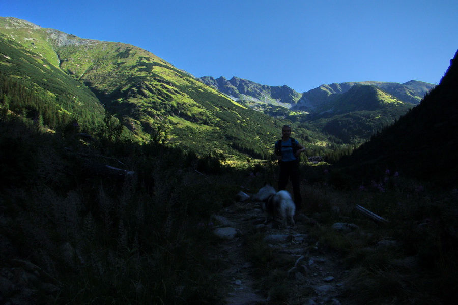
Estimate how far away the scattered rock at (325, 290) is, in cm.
301.5
